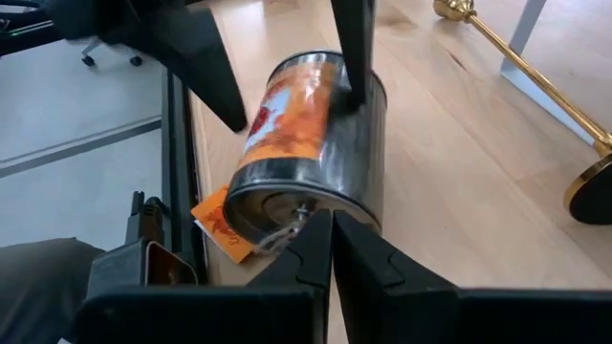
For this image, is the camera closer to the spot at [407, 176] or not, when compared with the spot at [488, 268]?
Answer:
no
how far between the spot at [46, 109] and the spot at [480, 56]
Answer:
approximately 221.7 cm
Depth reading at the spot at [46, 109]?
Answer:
approximately 175.2 cm
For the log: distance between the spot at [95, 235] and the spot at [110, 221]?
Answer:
approximately 7.0 cm
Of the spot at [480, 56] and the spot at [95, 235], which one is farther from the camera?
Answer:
the spot at [95, 235]
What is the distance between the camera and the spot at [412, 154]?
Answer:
approximately 20.8 cm
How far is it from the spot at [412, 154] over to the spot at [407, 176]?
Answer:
approximately 1.9 cm
